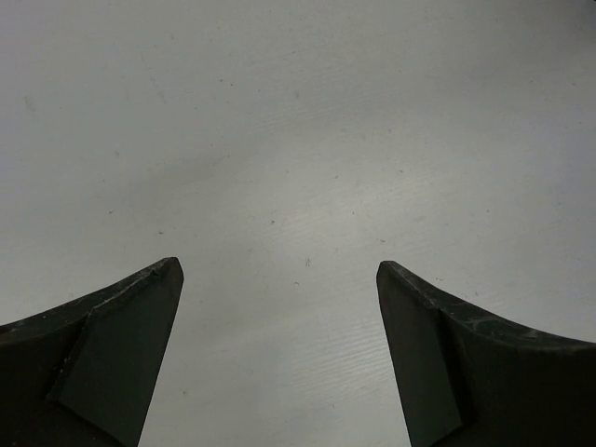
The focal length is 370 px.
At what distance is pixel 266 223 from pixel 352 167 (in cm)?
8.9

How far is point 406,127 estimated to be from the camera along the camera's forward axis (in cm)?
32.6

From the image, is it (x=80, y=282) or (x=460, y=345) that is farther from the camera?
(x=80, y=282)

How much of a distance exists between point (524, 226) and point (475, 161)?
0.231ft

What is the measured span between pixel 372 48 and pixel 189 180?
206 millimetres

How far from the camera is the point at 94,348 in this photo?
86 millimetres

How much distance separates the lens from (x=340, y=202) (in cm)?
31.5

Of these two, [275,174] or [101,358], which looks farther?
[275,174]

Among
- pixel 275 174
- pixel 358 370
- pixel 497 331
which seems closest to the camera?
pixel 497 331

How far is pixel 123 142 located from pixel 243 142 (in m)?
0.11

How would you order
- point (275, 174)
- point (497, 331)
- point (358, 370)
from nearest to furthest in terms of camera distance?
point (497, 331) → point (358, 370) → point (275, 174)

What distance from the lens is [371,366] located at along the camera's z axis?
295 mm

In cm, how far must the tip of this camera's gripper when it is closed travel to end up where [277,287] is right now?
15.7

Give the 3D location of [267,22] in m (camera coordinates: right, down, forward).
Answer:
(-0.022, -0.191, 0.340)

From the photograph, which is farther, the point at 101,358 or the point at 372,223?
the point at 372,223

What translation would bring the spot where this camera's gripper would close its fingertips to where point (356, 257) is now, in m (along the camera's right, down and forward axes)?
(0.060, 0.009, 0.158)

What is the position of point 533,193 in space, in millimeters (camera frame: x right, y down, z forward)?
(213, -30, 319)

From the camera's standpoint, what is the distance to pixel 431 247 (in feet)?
1.02

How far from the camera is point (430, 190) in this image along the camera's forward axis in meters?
0.32

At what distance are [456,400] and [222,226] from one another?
254 mm

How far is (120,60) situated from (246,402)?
320mm

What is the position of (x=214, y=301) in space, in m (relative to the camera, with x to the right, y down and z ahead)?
(-0.063, 0.061, 0.301)

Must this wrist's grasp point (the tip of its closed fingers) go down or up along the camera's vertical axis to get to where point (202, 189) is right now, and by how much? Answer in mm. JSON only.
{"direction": "up", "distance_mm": 49}

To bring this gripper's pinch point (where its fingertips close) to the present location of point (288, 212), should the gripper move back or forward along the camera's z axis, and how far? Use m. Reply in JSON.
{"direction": "forward", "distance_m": 0.163}

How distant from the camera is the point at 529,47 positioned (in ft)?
1.11

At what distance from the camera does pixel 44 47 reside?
33.3 cm

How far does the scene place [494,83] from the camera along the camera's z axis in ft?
1.09
